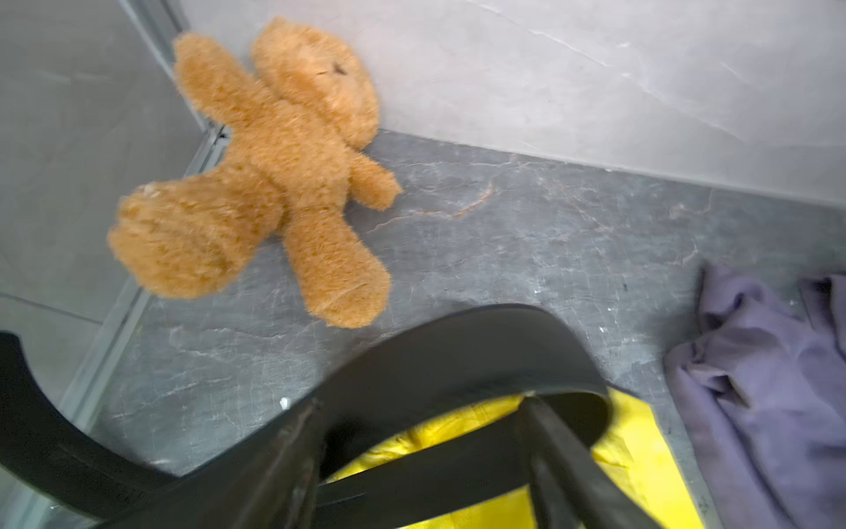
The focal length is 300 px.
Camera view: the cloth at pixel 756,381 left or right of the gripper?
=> Right
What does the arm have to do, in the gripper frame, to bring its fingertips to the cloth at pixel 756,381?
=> Right 11.2 inches / down 4.6 inches / forward 4.6 inches
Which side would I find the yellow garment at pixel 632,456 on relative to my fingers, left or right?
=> Right
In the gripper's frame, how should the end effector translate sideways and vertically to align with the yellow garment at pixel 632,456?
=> Right 7.6 inches / down 7.5 inches
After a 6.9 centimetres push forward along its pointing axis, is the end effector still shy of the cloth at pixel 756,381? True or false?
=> True
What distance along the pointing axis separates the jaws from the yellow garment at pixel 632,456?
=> ~4.0 inches
